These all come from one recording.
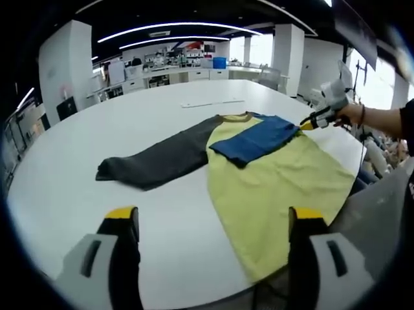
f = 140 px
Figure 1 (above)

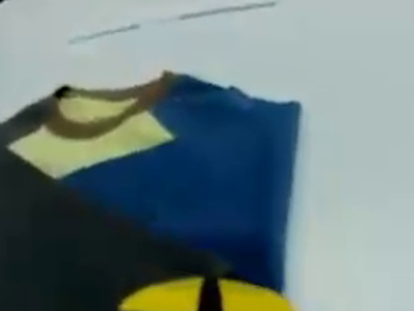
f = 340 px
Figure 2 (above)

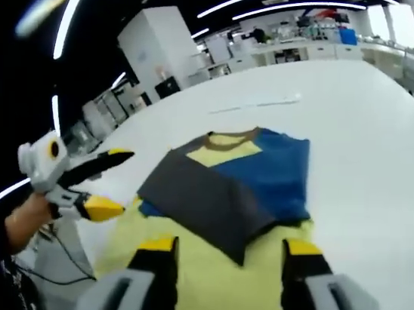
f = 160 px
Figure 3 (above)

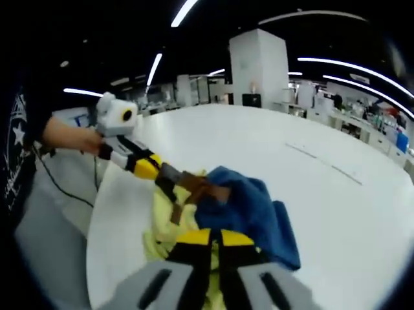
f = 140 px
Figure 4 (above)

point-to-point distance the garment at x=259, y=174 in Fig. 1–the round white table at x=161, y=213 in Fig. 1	19.1 centimeters.
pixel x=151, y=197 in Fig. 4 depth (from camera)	23.9 centimeters.
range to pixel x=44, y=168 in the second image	24.7 centimeters.
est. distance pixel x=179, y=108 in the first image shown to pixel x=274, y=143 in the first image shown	39.9 centimeters.
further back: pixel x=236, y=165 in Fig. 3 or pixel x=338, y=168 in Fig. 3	Pixel x=236, y=165 in Fig. 3.
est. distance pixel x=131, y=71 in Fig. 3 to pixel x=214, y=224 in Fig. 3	370.8 centimeters.
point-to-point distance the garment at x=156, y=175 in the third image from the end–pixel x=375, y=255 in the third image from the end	13.3 centimeters.
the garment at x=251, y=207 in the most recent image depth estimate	13.8 centimeters.
